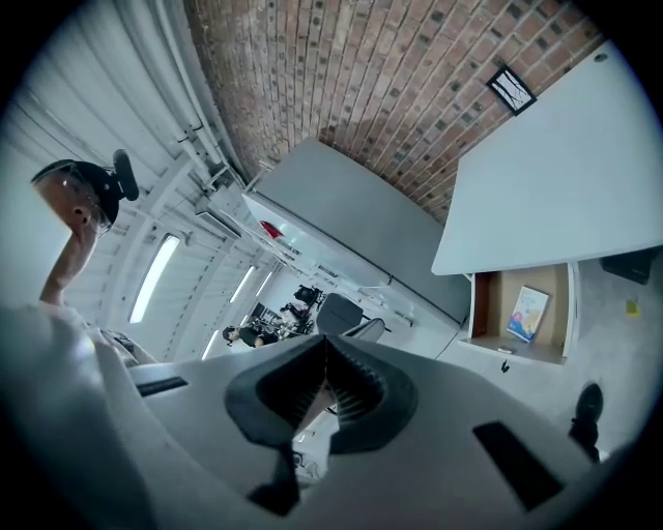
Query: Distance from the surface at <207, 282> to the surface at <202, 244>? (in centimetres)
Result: 93.1
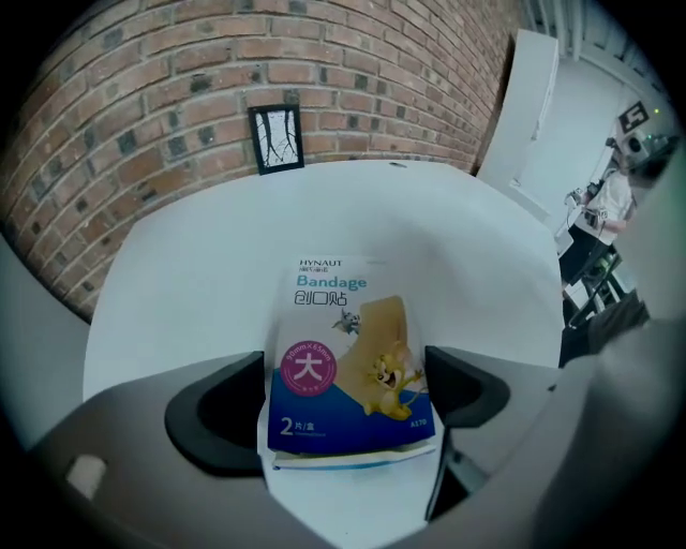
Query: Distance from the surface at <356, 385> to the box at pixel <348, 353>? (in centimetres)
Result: 1.8
